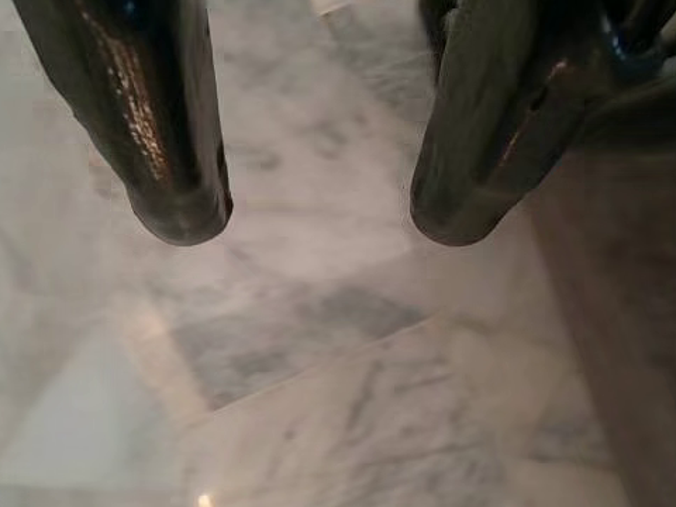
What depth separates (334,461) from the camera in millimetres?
669

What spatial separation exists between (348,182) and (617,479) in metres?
0.534

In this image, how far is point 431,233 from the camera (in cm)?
10.5

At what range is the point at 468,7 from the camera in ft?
0.241

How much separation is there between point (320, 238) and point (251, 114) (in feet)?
0.517

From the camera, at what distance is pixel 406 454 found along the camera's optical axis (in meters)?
0.668

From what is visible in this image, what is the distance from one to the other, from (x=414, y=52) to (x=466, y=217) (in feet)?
1.813

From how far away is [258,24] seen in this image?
60.0 centimetres

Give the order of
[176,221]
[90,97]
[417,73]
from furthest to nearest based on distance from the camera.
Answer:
[417,73]
[176,221]
[90,97]

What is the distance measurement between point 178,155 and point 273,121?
1.852 ft

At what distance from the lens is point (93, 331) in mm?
655

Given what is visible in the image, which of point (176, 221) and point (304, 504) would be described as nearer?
point (176, 221)

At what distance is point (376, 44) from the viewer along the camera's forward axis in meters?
0.601

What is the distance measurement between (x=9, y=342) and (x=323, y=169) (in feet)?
1.434

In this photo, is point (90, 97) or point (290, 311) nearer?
point (90, 97)

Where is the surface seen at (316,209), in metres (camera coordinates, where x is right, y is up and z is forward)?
(-0.025, 0.050, 0.629)

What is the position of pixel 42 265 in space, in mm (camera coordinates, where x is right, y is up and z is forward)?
(-350, -14, 647)

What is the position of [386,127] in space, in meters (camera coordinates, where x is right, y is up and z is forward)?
(0.053, 0.138, 0.613)

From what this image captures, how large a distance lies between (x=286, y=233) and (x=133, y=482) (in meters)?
0.369

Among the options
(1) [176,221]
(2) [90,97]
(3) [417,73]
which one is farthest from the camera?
(3) [417,73]

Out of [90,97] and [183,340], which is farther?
[183,340]

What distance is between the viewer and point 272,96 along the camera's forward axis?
2.002ft

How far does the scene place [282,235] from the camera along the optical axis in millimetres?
633
